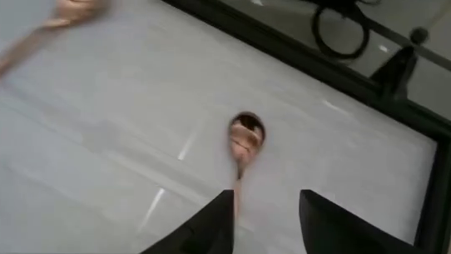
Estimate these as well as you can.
How much farther forward along the gripper's pointing direction is the spoon handle at pixel x=22, y=47 than the fingertips, in cm? Return JSON.
=> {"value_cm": 17.1}
my fingertips and the copper spoon at pixel x=75, y=11: how far apart, in cm? Return JSON.
=> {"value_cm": 26.9}
You're looking through the wrist camera. How would you move to aim straight at the spoon handle at pixel x=22, y=47, in cm? Return JSON. Use signs: + is right and down.
=> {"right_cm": -21.6, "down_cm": -5.8}
